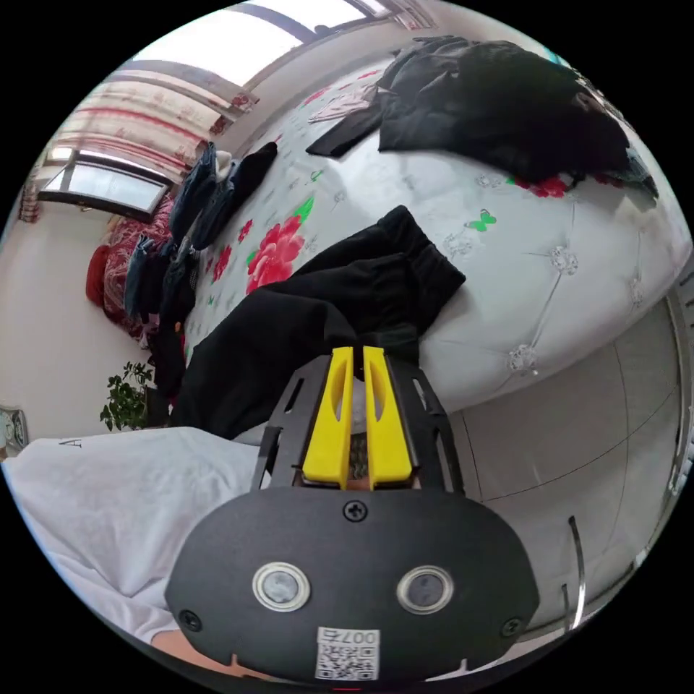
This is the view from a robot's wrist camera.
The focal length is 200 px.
- farther-by the point at (460,307) vs the point at (350,499): 12.4 cm
- the point at (218,212) z-depth: 59.1 cm
- estimated depth of the point at (351,202): 26.5 cm
